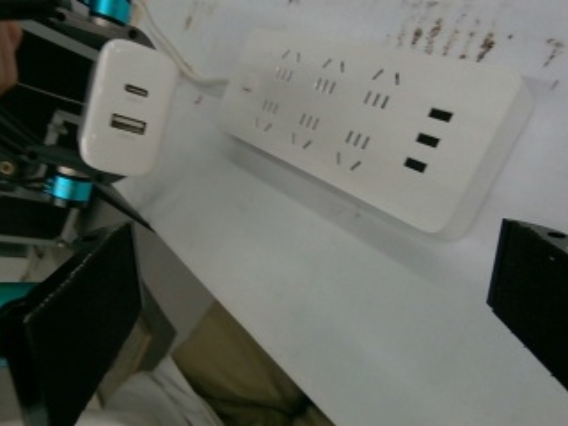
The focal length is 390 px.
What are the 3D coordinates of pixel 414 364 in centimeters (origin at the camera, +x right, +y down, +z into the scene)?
(7.1, 8.3, 21.3)

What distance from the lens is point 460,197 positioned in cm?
18.5

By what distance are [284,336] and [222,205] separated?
0.424 ft

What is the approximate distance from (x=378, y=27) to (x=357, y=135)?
9.4 centimetres

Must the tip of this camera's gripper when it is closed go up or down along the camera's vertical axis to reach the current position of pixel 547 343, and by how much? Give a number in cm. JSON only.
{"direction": "down", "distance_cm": 2.1}

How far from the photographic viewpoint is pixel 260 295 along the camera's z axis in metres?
0.296

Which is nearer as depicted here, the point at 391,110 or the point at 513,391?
the point at 513,391

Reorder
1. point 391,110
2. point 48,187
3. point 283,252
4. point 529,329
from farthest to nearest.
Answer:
point 283,252 > point 391,110 > point 48,187 > point 529,329

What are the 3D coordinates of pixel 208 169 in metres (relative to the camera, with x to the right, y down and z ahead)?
(-0.072, -0.041, 0.366)

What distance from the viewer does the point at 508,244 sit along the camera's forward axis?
9.4 centimetres

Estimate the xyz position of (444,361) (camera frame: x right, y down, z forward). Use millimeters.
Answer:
(84, 78, 203)

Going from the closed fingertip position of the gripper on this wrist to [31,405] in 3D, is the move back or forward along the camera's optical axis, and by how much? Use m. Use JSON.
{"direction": "back", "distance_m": 0.053}

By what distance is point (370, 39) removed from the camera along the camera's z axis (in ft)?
0.888

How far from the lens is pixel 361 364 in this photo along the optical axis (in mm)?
233

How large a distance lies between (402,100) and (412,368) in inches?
5.80

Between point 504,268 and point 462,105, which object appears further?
point 462,105

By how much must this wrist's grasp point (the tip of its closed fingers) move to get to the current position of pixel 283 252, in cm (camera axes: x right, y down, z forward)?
(-0.6, 2.3, 17.6)

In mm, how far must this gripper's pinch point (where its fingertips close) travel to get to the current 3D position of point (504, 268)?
52

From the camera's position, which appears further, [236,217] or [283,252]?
[236,217]

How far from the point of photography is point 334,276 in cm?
25.6

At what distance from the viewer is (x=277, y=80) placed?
28.3 centimetres

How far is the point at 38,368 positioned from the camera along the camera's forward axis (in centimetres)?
5.9

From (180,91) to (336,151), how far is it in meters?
0.258

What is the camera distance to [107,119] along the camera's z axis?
13.6cm

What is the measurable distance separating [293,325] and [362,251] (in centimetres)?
7.4

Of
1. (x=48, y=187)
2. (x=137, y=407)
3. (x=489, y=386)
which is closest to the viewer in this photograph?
(x=48, y=187)

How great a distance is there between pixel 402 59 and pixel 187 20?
1.047 feet
